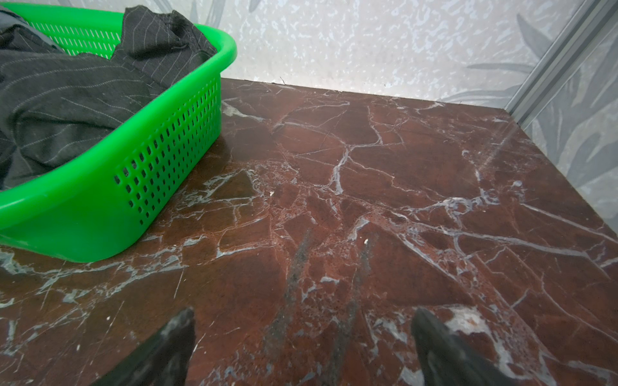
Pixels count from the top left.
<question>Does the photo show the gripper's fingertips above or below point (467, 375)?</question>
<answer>In the photo, the gripper's fingertips are above point (467, 375).</answer>
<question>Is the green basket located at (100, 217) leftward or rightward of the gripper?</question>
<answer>From the hand's current position, the green basket located at (100, 217) is to the left.</answer>
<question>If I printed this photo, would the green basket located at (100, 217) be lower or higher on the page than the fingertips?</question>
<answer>In the photo, the green basket located at (100, 217) appears higher than the fingertips.</answer>
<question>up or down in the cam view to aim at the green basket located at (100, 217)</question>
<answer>Going by the hand-eye camera, the hand must shift toward the green basket located at (100, 217) up.</answer>
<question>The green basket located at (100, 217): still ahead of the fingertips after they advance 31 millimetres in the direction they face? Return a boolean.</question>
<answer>True</answer>
